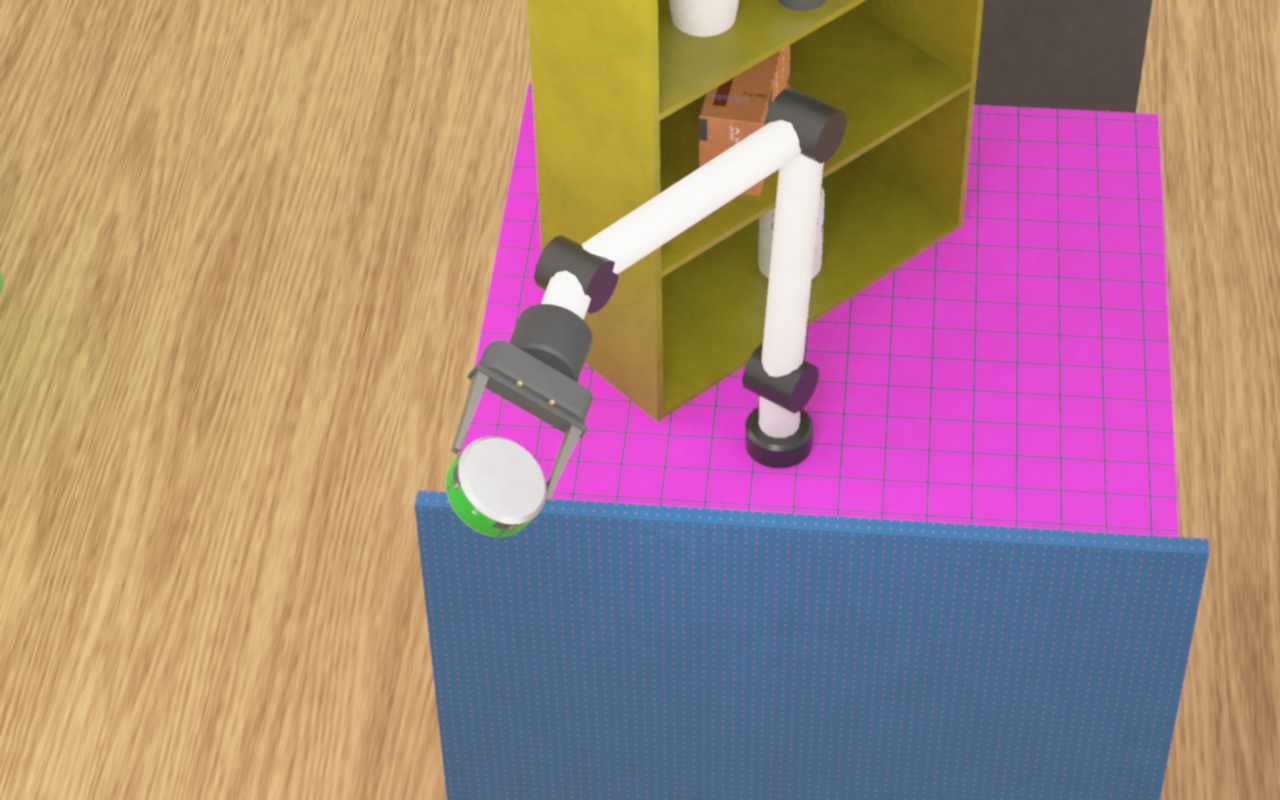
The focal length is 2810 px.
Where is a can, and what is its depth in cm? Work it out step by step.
Location: (496, 486)
Opposite edges: (461, 452), (529, 520)
Span in the image = √((529 - 461)² + (520 - 452)²) = 96 px
Physical span ≈ 8.3 cm
Distance = focal length · physical span / span in the image = 2810 · 8.3 / 96 = 242.9 cm
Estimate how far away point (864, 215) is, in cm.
318.5
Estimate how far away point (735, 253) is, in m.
3.145
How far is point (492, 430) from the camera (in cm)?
297.4
